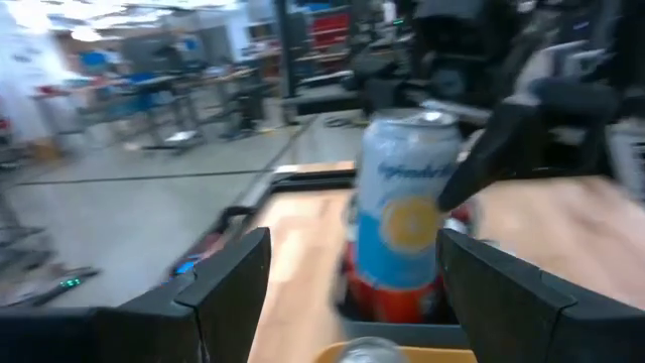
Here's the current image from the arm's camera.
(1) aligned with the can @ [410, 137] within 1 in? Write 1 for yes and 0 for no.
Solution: 0
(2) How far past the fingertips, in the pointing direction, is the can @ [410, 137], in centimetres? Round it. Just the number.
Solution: 10
